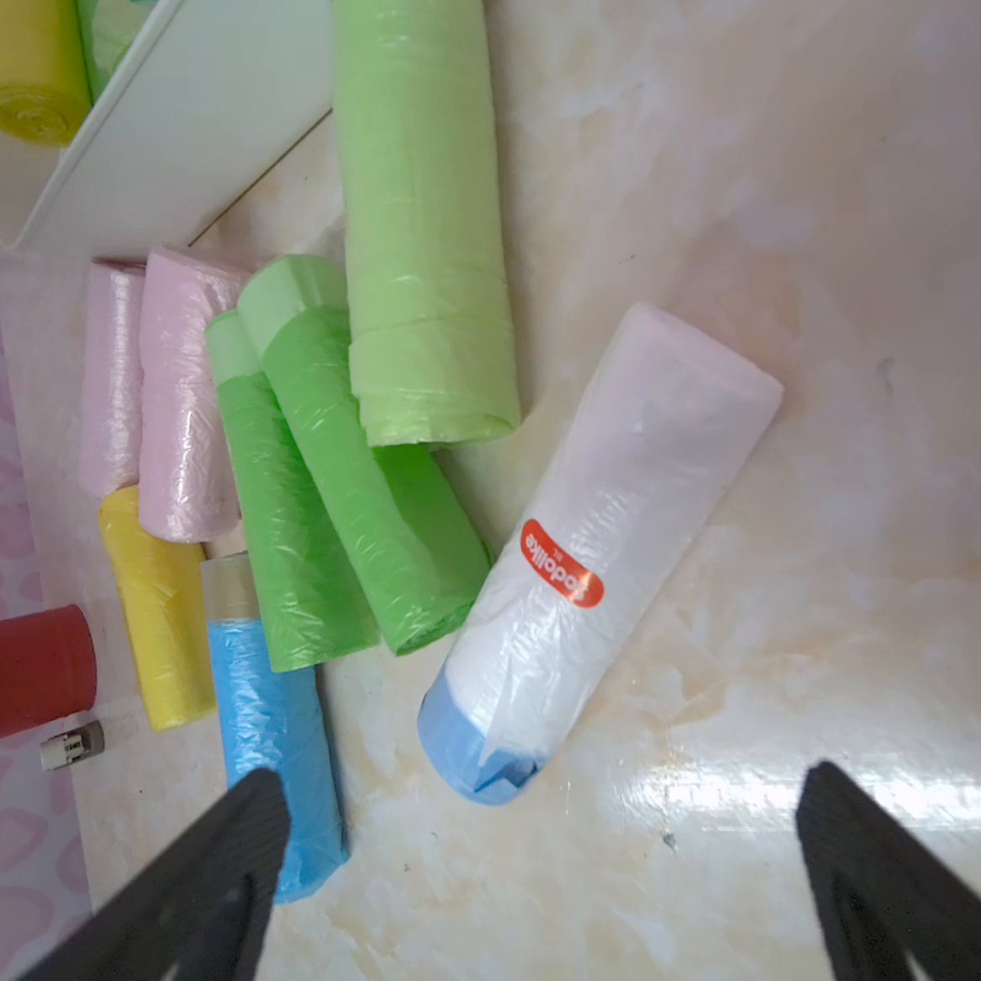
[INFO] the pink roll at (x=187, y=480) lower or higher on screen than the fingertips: Higher.
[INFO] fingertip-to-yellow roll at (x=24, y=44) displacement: 250 mm left, 141 mm up and 270 mm forward.
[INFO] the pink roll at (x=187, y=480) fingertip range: 263 mm.
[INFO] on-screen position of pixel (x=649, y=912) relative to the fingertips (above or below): Below.
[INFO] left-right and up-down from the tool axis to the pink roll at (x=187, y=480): 176 mm left and 41 mm down.
